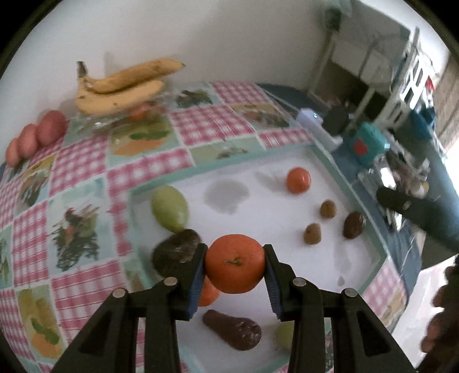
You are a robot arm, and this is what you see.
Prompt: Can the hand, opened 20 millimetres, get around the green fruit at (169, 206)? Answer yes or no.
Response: no

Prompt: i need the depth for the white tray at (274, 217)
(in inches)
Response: The camera is 8.6 inches from the white tray at (274, 217).

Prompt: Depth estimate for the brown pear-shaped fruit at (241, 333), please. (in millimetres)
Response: 121 millimetres, roughly.

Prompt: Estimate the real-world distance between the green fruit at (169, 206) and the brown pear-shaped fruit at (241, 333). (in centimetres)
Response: About 13.7 centimetres.

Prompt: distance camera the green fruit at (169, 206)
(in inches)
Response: Maybe 6.5 inches.

